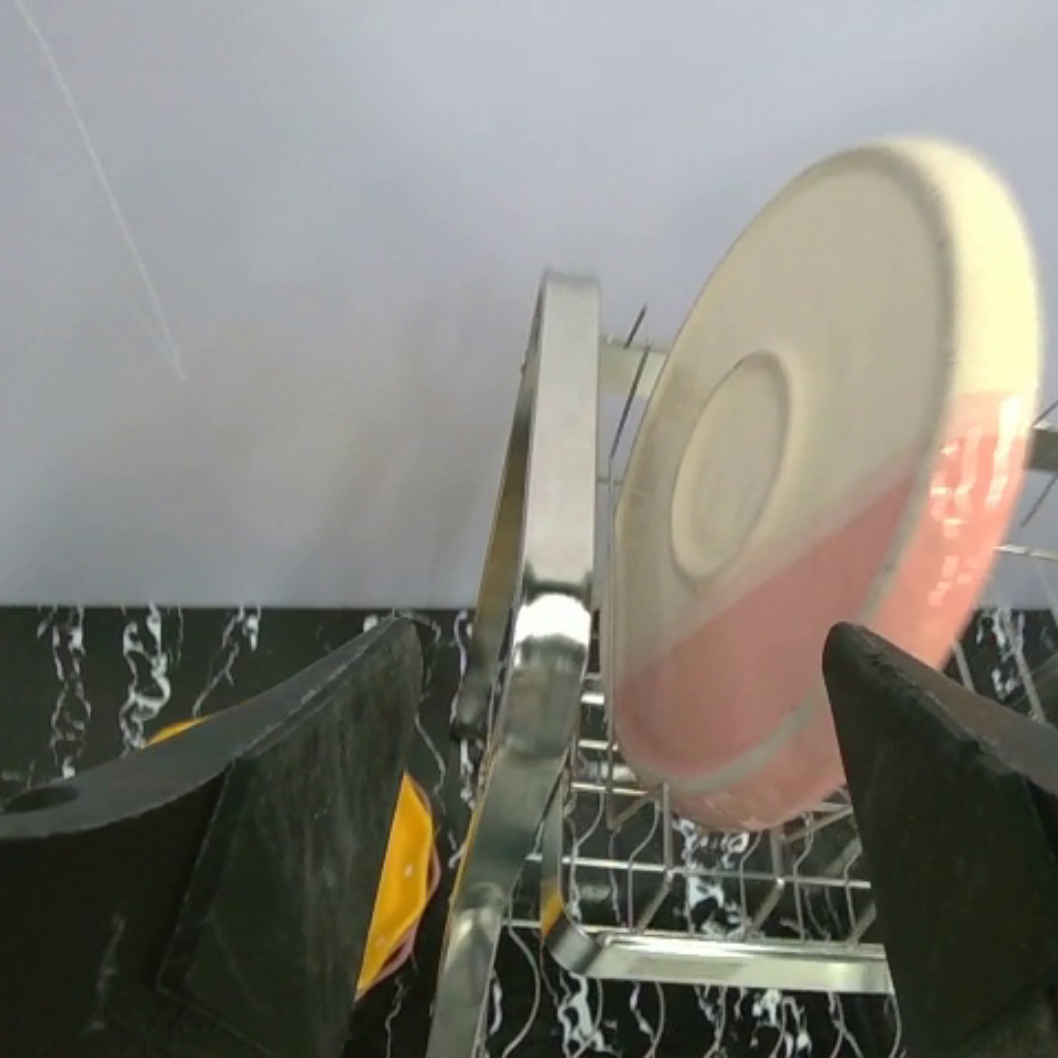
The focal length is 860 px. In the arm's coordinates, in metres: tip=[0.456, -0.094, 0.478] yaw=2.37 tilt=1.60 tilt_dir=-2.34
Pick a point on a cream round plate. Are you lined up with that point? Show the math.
Cream round plate: at (825, 472)
Where the gripper would land if it went straight down: (469, 1015)
Error right in the picture ~ 0.050 m
Error up in the picture ~ 0.064 m
Picture right, in the arm's axes = (cos(yaw), sin(yaw)) = (cos(2.37), sin(2.37)) = (-0.717, 0.697)
Picture up, in the arm's axes = (-sin(yaw), cos(yaw)) = (-0.697, -0.717)
Move = error right * picture right + error up * picture up = 0.050 * (-0.717, 0.697) + 0.064 * (-0.697, -0.717) = (-0.080, -0.011) m
Goal = tip + move = (0.456, -0.094) + (-0.080, -0.011) = (0.376, -0.105) m
Length of the move = sqrt((-0.080)**2 + (-0.011)**2) = 0.081 m
Lined up (within 0.02 m)? 0.081 >= 0.02, so no
